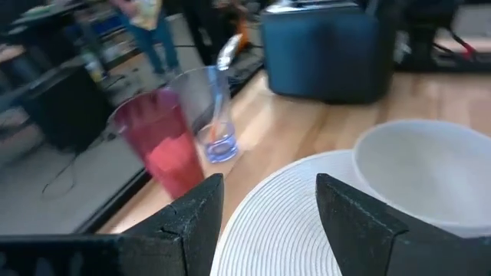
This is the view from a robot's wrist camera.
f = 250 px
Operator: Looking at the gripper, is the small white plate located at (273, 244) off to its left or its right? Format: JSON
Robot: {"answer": "right"}
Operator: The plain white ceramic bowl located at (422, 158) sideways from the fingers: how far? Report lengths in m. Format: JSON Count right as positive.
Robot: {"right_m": 0.211}
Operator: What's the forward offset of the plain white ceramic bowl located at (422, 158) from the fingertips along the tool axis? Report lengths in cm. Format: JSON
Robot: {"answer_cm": 19.0}
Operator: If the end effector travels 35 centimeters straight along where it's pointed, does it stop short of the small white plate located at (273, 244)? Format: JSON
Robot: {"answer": false}
